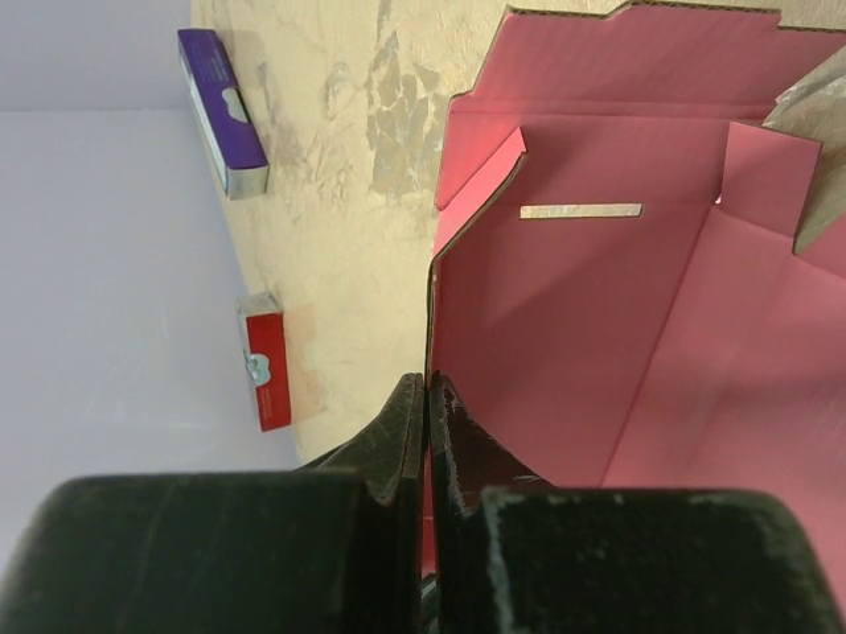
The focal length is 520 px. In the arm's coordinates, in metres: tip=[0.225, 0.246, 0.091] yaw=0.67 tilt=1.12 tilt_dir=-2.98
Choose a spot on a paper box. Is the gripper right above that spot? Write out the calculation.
Paper box: at (658, 346)
Spot straight below the gripper: (488, 370)
Error right in the picture: about 0.017 m
Error up in the picture: about 0.002 m
Picture right, in the arm's axes = (cos(yaw), sin(yaw)) = (cos(0.67), sin(0.67)) = (0.784, 0.621)
Picture up, in the arm's axes = (-sin(yaw), cos(yaw)) = (-0.621, 0.784)
Move = error right * picture right + error up * picture up = 0.017 * (0.784, 0.621) + 0.002 * (-0.621, 0.784) = (0.012, 0.012) m
Target = tip + move = (0.225, 0.246) + (0.012, 0.012) = (0.237, 0.258) m
Distance to move = sqrt(0.012^2 + 0.012^2) = 0.017 m
Lined up (within 0.02 m)? 0.017 < 0.02, so yes
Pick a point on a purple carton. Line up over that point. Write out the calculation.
Purple carton: at (239, 159)
Spot straight below the gripper: (488, 370)
Error right in the picture: about -0.436 m
Error up in the picture: about 0.018 m
Picture right, in the arm's axes = (cos(yaw), sin(yaw)) = (cos(0.67), sin(0.67)) = (0.784, 0.621)
Picture up, in the arm's axes = (-sin(yaw), cos(yaw)) = (-0.621, 0.784)
Move = error right * picture right + error up * picture up = -0.436 * (0.784, 0.621) + 0.018 * (-0.621, 0.784) = (-0.353, -0.257) m
Target = tip + move = (0.225, 0.246) + (-0.353, -0.257) = (-0.128, -0.011) m
Distance to move = sqrt((-0.353)^2 + (-0.257)^2) = 0.437 m
Lined up already (within 0.02 m)? 0.437 >= 0.02, so no
